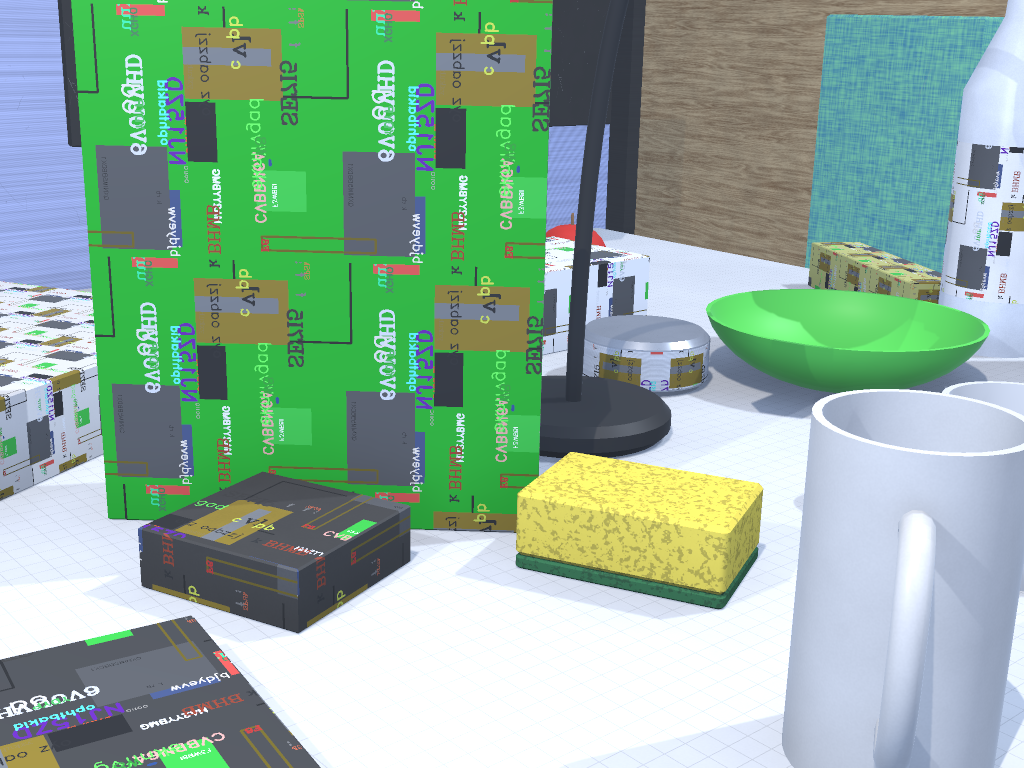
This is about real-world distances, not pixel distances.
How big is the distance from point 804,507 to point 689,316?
63.8 centimetres

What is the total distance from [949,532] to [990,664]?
48 mm

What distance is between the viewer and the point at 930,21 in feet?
6.61

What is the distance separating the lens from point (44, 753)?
371mm

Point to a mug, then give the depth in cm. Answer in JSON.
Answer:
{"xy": [859, 579], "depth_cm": 36.8}

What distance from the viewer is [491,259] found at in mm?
547

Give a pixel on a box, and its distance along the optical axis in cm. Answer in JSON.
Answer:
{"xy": [275, 549], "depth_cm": 49.3}

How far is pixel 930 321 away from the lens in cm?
88.6

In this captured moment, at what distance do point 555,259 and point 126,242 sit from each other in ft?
1.38

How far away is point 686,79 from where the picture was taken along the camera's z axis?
4.04 metres

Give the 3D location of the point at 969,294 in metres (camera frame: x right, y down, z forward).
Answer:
(0.330, -0.065, 0.913)

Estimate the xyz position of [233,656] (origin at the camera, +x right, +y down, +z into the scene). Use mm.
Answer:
(-102, 100, 465)

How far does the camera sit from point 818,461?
37.7cm

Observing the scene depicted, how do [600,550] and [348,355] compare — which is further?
[348,355]

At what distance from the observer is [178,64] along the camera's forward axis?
0.53m

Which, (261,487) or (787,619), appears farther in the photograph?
(261,487)

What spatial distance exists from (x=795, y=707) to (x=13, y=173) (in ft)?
2.71

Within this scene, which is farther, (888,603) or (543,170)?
(543,170)

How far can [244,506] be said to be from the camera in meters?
0.54
